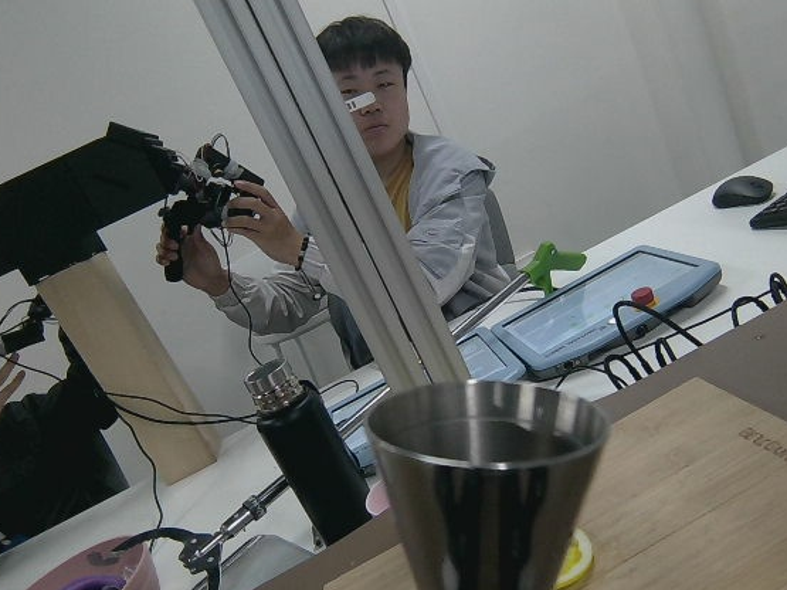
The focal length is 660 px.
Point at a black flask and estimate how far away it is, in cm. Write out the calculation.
Location: (295, 426)
Edge pixels: (278, 464), (337, 432)
Size in the image = √((337 - 278)² + (464 - 432)²) = 67 px
True size ≈ 6.6 cm
Depth = focal length · true size / size in the image = 660 · 6.6 / 67 = 65.0 cm
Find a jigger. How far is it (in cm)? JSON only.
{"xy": [478, 480], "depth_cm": 11.2}
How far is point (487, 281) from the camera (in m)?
1.349
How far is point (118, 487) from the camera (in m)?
1.498
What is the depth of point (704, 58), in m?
2.246
